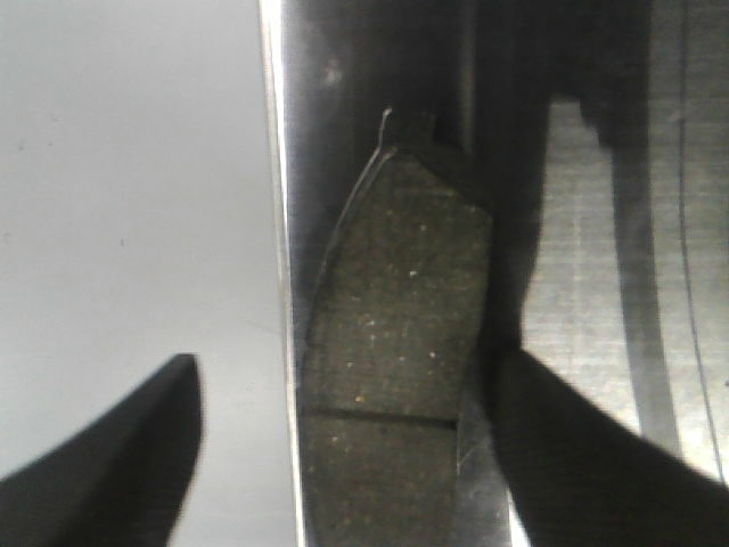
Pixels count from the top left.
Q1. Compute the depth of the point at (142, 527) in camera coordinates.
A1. It's about 3.2 inches away.

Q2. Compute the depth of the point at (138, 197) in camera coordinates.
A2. It's about 37.0 inches away.

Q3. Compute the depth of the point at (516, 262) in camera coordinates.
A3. It's about 4.8 inches away.

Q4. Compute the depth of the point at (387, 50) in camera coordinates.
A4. It's about 4.4 inches away.

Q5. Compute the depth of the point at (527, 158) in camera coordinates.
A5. It's about 4.5 inches away.

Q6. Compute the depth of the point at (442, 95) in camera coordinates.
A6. It's about 4.4 inches away.

